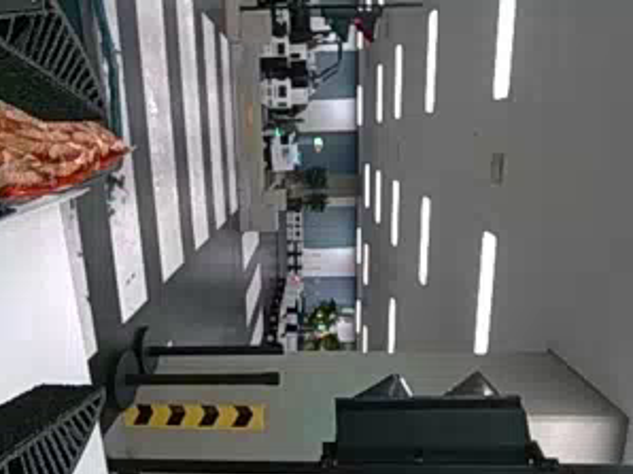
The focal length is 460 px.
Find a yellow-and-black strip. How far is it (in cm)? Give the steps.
Pixel: (192, 417)
Opposite edges: (126, 417), (264, 417)
Span in the image = 264 - 126 = 138 px
True span ≈ 77.6 cm
Distance = focal length * true span / span in the image = 460 * 77.6 / 138 = 258.7 cm
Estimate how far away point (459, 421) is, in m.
1.74
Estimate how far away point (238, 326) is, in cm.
652.7
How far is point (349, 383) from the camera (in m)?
2.83
